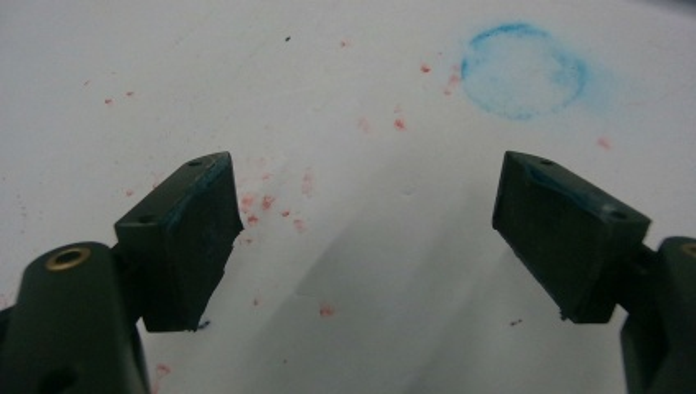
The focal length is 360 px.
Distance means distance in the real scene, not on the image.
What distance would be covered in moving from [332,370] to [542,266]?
0.07 m

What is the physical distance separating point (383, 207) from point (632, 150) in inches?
3.40

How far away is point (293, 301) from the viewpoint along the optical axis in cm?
11.8

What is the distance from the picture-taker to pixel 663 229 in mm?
108

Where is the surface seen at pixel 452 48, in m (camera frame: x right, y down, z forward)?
(0.044, -0.064, 0.151)

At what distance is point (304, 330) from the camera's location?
11.4cm

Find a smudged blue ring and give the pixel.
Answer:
[522,69]

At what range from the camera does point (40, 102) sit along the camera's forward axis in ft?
0.61

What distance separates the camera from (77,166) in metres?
0.16

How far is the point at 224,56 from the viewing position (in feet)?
0.58

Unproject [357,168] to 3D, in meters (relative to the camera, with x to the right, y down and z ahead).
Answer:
(0.003, -0.011, 0.136)

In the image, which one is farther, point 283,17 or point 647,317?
point 283,17

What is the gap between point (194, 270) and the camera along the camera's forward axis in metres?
0.08

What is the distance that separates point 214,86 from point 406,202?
10.8 cm

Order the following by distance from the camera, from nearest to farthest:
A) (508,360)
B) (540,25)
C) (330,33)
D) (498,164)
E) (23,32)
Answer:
(508,360)
(498,164)
(540,25)
(330,33)
(23,32)

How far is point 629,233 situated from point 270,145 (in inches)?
4.75

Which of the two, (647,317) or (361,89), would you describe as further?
(361,89)

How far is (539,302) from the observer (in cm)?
10.5
